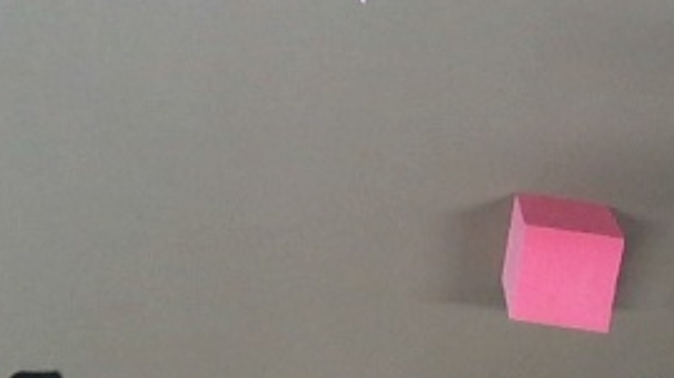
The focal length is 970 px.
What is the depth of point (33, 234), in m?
0.635
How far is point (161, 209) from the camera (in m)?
0.631
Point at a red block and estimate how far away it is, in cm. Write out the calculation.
Location: (562, 259)
Opposite edges: (553, 326), (571, 200)
Apparent span = √((571 - 553)² + (326 - 200)²) = 127 px
True span ≈ 7.9 cm
Depth = focal length · true span / apparent span = 970 · 7.9 / 127 = 60.3 cm
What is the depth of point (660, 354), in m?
0.640
